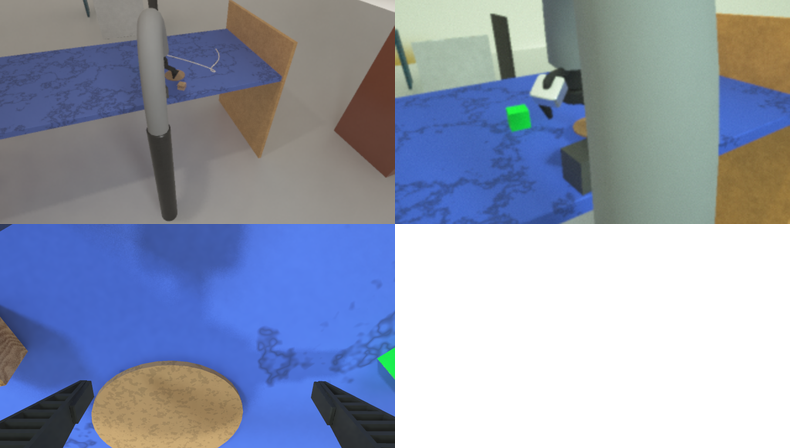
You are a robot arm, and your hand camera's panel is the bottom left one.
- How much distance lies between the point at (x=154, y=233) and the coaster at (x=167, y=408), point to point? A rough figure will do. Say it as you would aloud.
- one hundred twelve millimetres
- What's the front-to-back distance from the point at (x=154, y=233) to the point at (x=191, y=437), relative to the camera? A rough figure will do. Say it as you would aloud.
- eighty-four millimetres
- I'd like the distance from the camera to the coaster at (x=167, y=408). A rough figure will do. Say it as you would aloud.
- one hundred eighty-four millimetres
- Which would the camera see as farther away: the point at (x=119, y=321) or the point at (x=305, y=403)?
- the point at (x=305, y=403)
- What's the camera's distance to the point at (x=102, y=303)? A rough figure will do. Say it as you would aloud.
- one hundred thirty-nine millimetres
